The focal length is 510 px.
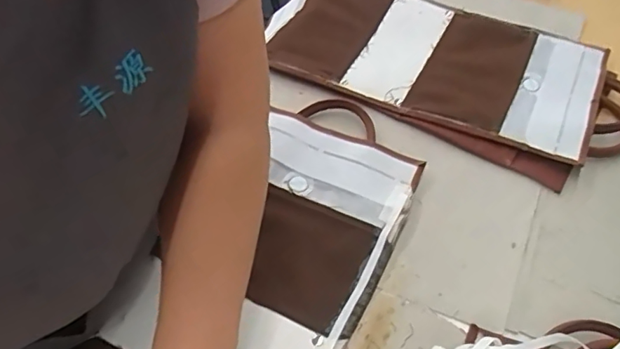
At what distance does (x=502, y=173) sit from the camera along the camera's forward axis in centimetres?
57.1

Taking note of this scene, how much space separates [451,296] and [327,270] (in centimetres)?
12.3

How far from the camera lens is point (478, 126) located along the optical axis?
594mm

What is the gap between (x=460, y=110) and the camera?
0.631 metres

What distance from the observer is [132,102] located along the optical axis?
258mm

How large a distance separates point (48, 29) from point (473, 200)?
450mm

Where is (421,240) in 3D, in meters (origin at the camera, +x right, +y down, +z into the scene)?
(0.118, 0.069, 0.529)

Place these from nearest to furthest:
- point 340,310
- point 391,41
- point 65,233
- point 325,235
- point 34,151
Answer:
point 34,151, point 65,233, point 340,310, point 325,235, point 391,41

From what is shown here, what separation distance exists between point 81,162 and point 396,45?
52.5 centimetres

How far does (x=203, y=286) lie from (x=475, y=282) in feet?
0.894

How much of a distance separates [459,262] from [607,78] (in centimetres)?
34.1

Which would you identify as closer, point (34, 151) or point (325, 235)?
point (34, 151)

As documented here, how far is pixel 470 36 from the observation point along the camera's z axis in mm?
714

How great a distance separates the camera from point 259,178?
0.370m

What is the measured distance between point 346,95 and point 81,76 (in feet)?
1.441

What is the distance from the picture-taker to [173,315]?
371 mm

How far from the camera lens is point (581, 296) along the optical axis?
47.9 cm

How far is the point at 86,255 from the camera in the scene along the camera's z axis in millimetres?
298

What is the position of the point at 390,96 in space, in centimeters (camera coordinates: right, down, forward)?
(10.2, -9.8, 64.2)

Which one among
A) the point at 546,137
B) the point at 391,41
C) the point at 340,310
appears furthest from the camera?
the point at 391,41

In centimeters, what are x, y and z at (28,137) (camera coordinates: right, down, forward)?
(-11.9, -1.6, 23.1)

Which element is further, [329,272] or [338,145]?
[338,145]

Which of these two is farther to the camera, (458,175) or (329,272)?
(458,175)
